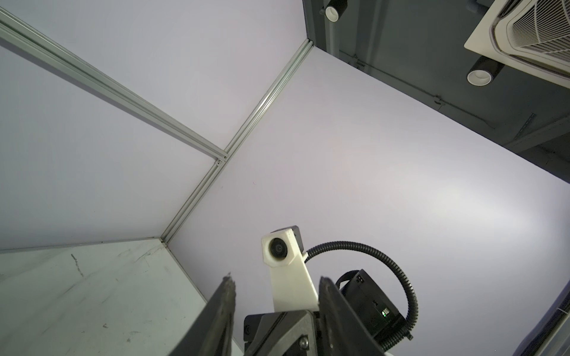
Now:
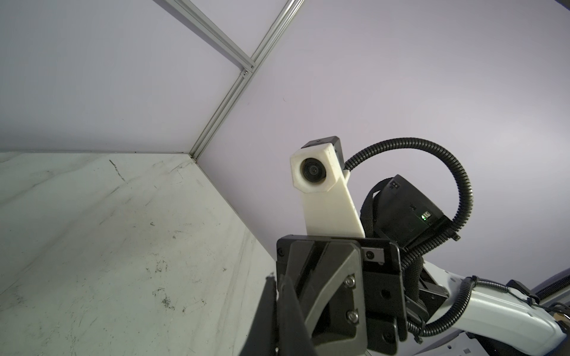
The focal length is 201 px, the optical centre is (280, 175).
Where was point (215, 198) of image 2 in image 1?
[182, 286]
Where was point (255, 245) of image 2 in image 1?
hidden
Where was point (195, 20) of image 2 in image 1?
[174, 129]
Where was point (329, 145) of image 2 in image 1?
moved
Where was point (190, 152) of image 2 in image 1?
[161, 236]
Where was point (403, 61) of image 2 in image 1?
[347, 151]
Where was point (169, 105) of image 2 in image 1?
[144, 194]
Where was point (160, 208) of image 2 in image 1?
[118, 305]
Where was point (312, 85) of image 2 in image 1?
[277, 170]
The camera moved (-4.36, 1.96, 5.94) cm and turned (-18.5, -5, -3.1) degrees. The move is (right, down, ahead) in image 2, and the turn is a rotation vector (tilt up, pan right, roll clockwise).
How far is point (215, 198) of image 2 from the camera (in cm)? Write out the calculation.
Same point in image 1: (182, 286)
Lens distortion: small, but non-square pixels can throw off triangulation
Depth by eye ≈ 68.9 cm
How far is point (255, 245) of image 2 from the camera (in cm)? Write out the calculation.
Same point in image 1: hidden, so can't triangulate
Depth by eye ≈ 66.3 cm
